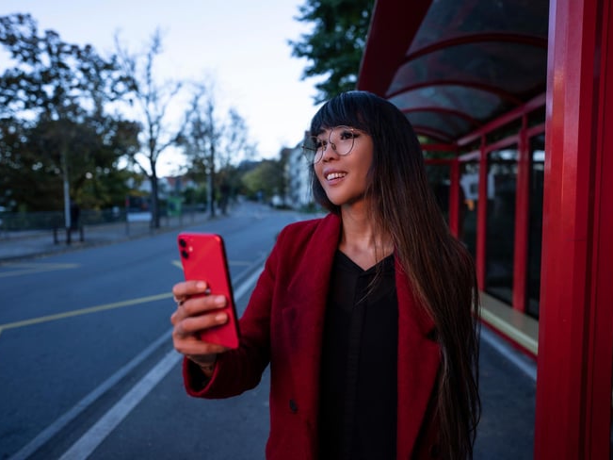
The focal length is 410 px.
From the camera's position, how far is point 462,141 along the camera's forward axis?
728 centimetres

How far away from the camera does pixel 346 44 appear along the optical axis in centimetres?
1042

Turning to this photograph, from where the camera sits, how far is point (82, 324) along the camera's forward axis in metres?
5.62

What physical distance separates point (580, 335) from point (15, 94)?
26789mm

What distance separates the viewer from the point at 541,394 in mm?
1333

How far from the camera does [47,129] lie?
56.2 feet

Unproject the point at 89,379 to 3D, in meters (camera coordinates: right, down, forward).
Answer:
(-2.07, 1.43, 3.94)

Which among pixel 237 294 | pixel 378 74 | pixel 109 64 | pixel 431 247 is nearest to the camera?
pixel 431 247

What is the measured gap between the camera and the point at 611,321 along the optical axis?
121 cm

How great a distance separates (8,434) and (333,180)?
10.5 feet

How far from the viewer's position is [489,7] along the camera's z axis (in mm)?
3429

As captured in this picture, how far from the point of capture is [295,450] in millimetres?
1306

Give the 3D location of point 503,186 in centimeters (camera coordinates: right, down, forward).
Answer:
(292, -65, 613)

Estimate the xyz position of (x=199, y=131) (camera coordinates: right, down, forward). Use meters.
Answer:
(-7.07, -6.48, 27.13)

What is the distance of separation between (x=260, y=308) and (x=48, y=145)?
1882 centimetres

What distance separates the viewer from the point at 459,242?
5.23 ft

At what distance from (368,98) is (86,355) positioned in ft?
14.6

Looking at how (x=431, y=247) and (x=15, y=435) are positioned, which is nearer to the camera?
(x=431, y=247)

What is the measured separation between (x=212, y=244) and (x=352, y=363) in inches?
26.4

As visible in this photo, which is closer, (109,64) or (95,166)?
(109,64)

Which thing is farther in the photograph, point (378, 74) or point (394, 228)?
point (378, 74)

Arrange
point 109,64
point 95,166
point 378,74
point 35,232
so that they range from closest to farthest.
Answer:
point 378,74, point 35,232, point 109,64, point 95,166

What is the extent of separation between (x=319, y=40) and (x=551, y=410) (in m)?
10.6
